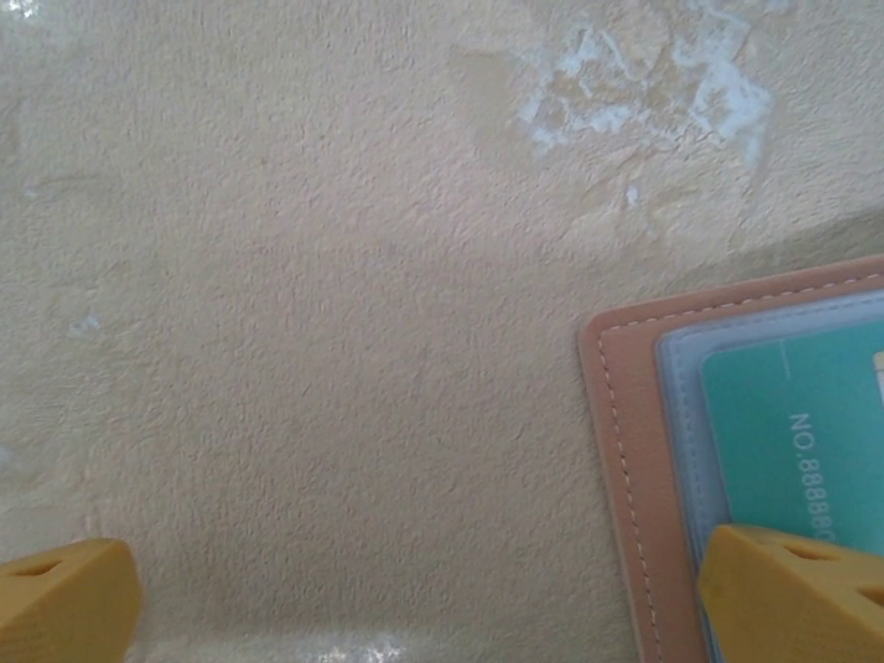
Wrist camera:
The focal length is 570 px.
The fingertips would come level with the card holder at [622, 338] after a forward move of 2 cm.
Your fingertips get to the teal credit card at [793, 402] if you move the hand 6 cm to the right, 3 cm up and 1 cm forward.
The side-to-side move that centers the gripper on the card holder at [622, 338] is 4 cm to the right.
